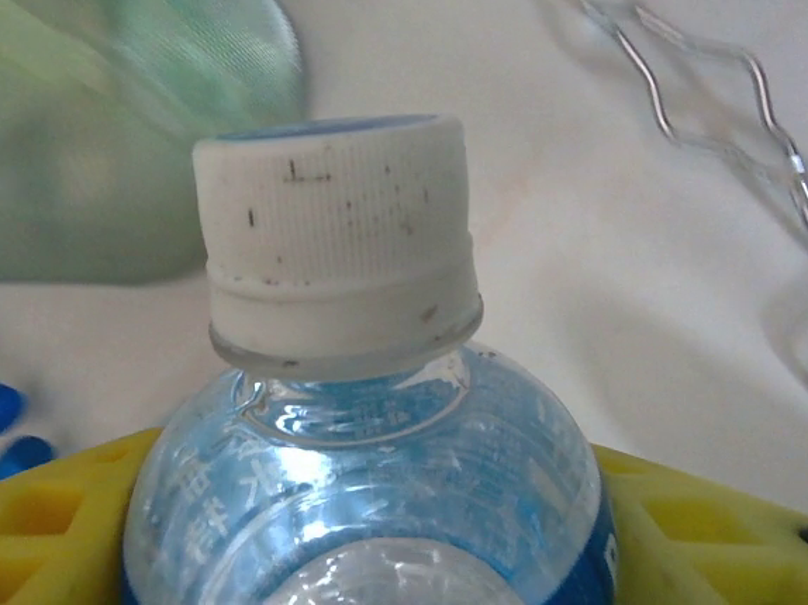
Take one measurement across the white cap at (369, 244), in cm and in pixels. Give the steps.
Actual size ≈ 3.2 cm
Endpoints: (208, 261), (468, 234)
Size in the image = √((468 − 208)² + (261 − 234)²) = 261 px
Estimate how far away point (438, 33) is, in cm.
29.6
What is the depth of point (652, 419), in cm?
24.1
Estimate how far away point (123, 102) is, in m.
0.18
